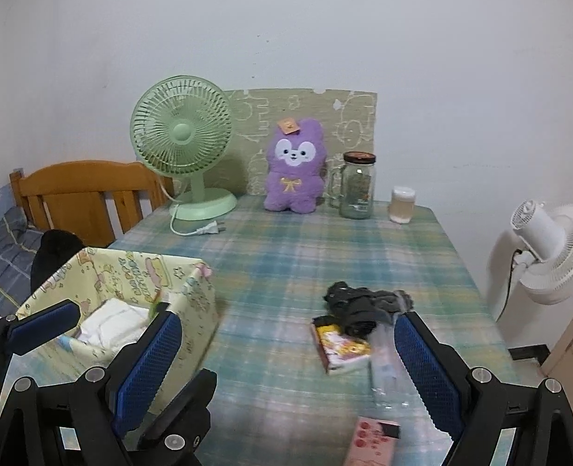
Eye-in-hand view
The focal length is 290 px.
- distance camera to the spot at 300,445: 20.8 centimetres
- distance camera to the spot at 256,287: 42.1 centimetres
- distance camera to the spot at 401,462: 18.0 centimetres
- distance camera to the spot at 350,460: 18.3 centimetres
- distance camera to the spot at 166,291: 32.2 centimetres
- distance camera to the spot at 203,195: 68.1 centimetres
